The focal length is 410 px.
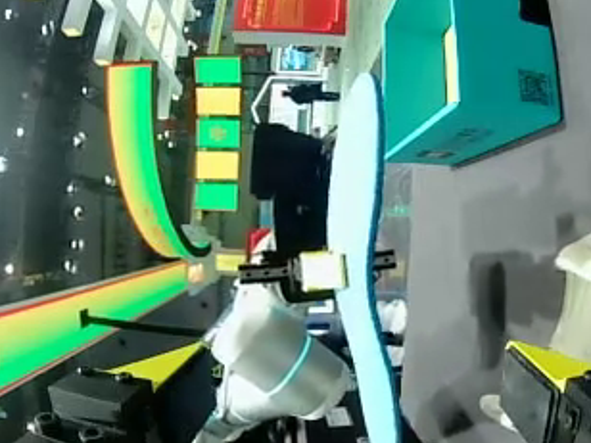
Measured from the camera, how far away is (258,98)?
766.5cm

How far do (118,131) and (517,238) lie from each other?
7.56 meters

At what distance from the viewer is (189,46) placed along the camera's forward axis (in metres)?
7.86

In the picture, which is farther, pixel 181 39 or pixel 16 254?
pixel 181 39

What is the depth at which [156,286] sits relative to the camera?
316.32 inches

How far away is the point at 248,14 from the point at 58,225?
16.937ft

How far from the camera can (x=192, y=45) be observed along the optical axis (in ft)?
25.74

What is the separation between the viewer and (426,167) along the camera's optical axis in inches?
35.24

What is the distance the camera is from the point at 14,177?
5.18m

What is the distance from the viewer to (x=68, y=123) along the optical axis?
610.2 centimetres

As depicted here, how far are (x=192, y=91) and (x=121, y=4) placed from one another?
91.14 inches

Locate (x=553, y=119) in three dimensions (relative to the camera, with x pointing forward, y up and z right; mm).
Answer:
(392, 118, 295)

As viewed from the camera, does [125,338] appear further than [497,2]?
Yes

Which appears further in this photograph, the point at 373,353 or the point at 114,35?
the point at 114,35

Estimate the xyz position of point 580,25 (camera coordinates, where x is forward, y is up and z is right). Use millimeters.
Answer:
(333, 221, 310)

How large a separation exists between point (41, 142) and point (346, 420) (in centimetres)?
606.9

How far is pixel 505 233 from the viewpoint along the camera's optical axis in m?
0.53
